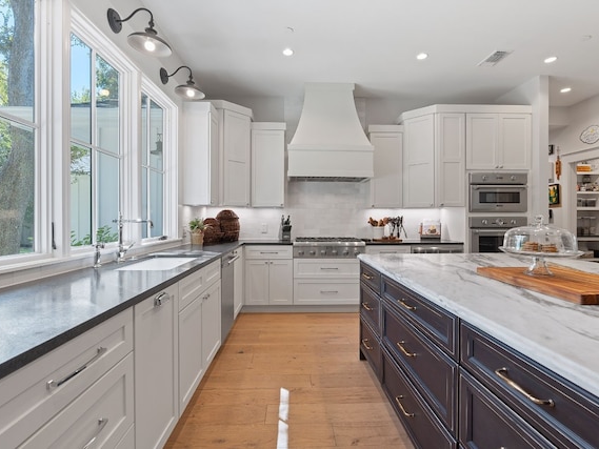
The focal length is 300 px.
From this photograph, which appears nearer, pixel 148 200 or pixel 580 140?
pixel 148 200

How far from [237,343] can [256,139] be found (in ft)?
8.51

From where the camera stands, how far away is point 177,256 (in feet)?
8.45

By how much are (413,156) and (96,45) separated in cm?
359

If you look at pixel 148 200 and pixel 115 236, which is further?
pixel 148 200

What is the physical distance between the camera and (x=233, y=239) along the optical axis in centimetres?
405

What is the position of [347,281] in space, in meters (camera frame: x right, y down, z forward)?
(0.63, 0.73, 3.91)

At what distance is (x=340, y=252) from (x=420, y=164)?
1.63m

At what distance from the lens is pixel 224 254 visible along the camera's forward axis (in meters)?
2.87

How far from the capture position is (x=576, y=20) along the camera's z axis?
2.72 metres

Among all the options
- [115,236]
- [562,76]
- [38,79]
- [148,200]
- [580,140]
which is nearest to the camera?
[38,79]

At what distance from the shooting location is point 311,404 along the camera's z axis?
202 cm

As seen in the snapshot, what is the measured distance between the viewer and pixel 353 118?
398 cm

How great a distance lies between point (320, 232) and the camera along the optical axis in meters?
4.57

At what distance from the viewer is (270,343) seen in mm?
2992

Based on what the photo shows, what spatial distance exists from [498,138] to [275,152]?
296 cm

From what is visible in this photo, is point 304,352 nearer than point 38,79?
No

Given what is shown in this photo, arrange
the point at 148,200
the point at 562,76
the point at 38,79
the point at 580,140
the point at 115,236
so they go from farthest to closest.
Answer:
the point at 580,140 > the point at 562,76 > the point at 148,200 > the point at 115,236 > the point at 38,79

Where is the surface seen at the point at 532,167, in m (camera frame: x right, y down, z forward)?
(3.05, -0.74, 3.94)

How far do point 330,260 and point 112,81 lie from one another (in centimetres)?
286

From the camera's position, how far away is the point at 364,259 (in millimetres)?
2269

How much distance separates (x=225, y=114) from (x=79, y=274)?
278 centimetres

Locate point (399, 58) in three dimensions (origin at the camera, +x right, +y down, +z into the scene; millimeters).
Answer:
(1120, -1857, 3384)
